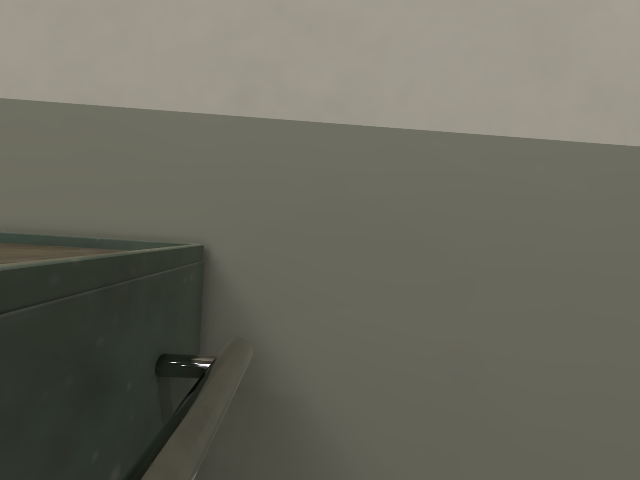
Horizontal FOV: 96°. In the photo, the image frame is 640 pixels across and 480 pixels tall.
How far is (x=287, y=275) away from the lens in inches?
11.60

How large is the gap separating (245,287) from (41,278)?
18.6 cm

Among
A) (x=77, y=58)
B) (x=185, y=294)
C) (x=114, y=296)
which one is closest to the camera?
(x=114, y=296)

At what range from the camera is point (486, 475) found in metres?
0.306

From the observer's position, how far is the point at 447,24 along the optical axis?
0.959ft

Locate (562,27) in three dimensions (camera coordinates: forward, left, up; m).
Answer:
(0.296, -0.248, 0.218)

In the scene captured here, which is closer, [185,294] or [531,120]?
[185,294]

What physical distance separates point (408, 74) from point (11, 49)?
1.279 feet

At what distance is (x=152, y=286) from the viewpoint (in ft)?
0.644

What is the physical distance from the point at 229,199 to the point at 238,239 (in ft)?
0.135

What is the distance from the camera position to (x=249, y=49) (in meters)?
0.287

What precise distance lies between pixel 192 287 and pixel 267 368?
0.113 m

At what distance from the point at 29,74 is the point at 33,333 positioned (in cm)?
31.2

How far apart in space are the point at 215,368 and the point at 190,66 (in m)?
0.280

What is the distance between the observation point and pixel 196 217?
11.43 inches

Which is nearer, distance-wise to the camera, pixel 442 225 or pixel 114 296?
pixel 114 296

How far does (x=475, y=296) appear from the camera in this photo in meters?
0.301

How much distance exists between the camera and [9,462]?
0.106 m

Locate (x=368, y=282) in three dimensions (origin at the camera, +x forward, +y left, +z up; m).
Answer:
(0.297, -0.050, -0.044)

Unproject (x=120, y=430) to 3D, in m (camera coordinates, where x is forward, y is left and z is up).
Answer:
(0.171, 0.118, -0.113)

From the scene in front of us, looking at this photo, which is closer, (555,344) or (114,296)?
(114,296)

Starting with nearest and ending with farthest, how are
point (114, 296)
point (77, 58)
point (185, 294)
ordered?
point (114, 296) < point (185, 294) < point (77, 58)

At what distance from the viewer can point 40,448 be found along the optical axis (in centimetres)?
11.9
